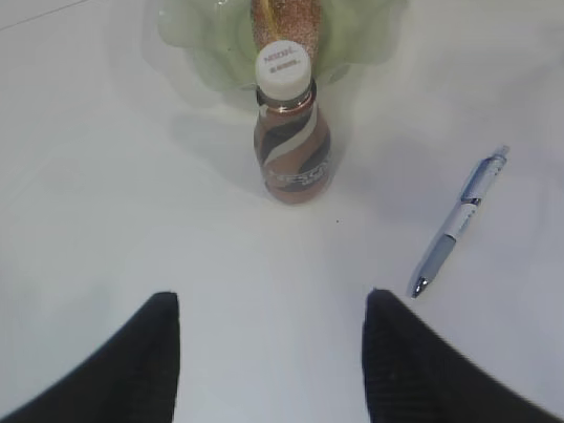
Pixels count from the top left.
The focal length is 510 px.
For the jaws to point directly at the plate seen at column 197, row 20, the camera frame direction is up.
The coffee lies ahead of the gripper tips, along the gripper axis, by 232mm.
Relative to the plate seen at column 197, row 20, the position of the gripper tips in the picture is lower.
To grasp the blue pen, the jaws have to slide right.
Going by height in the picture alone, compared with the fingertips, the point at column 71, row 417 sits lower.
